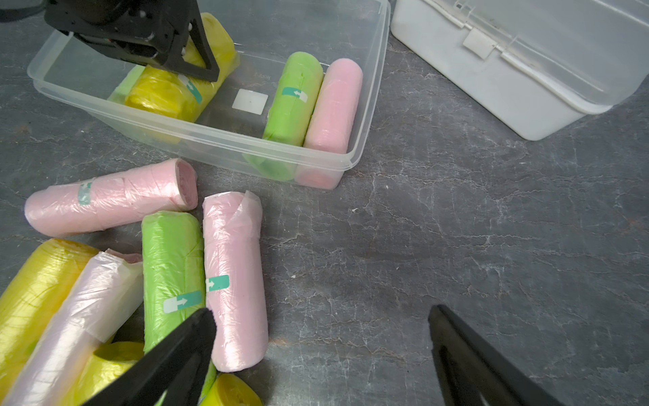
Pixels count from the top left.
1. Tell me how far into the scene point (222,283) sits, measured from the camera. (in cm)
Maybe 19.3 cm.
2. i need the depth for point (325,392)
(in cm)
The depth is 20.8 cm.
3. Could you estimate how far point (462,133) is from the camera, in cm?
Looks like 29.7 cm.
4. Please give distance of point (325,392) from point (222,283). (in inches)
I'd say 5.2 in.
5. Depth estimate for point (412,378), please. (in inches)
It's about 8.4 in away.
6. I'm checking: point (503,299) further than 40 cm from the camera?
Nope.
